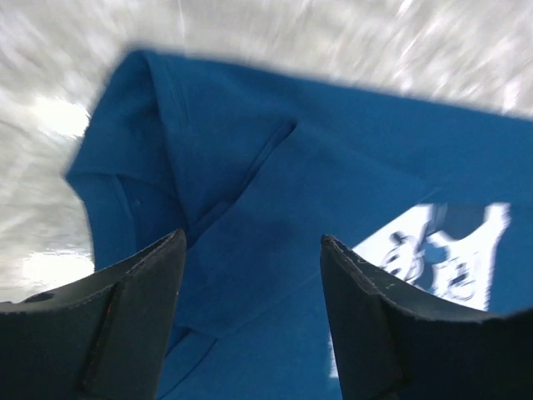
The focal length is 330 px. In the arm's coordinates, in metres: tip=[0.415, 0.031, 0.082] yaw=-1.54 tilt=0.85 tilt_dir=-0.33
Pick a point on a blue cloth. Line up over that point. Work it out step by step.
Blue cloth: pixel (248, 158)
Spot straight below the gripper: (222, 222)
Gap right in the image ≈ 0.017 m
Gap up in the image ≈ 0.039 m
Image right, in the arm's axes = (cos(yaw), sin(yaw)) = (cos(-1.54), sin(-1.54)) = (0.031, -1.000)
Image up, in the arm's axes = (-sin(yaw), cos(yaw)) = (1.000, 0.031)
Move = gap right * image right + gap up * image up = 0.017 * (0.031, -1.000) + 0.039 * (1.000, 0.031) = (0.040, -0.016) m
New position = tip + move = (0.415, 0.031) + (0.040, -0.016) = (0.455, 0.015) m
Distance to move = sqrt(0.040^2 + (-0.016)^2) = 0.043 m
Lined up before the move (within 0.02 m)? 0.043 >= 0.02, so no
